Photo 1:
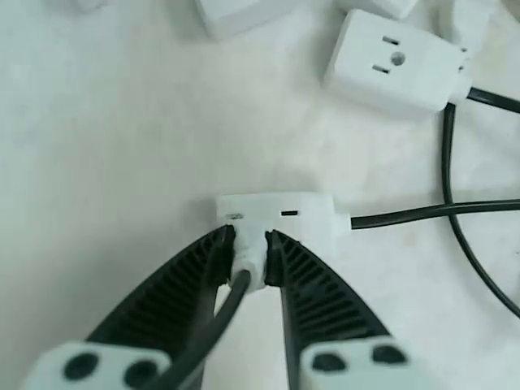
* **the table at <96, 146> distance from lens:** 16.3cm.
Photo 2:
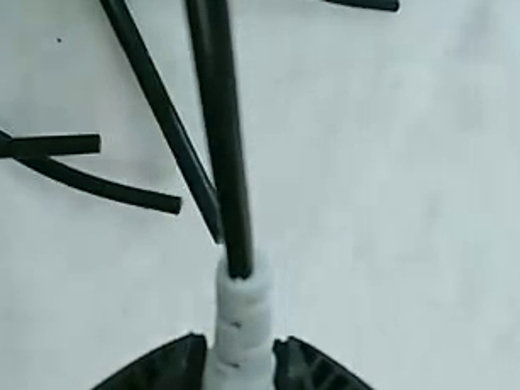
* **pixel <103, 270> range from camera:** 19.8cm.
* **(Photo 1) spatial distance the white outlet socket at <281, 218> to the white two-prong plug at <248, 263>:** 3.5cm.
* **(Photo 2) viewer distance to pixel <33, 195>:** 19.2cm.
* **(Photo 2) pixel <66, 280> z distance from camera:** 19.8cm.
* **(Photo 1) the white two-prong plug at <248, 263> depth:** 11.9cm.
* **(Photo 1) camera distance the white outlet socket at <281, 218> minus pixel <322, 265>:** 3.8cm.
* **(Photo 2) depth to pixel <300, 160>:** 19.6cm.
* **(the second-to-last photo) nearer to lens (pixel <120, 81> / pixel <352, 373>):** Pixel <352, 373>.
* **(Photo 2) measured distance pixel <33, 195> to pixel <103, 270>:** 2.6cm.
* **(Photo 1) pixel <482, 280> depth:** 16.1cm.
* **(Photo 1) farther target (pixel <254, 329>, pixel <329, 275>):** Pixel <254, 329>.
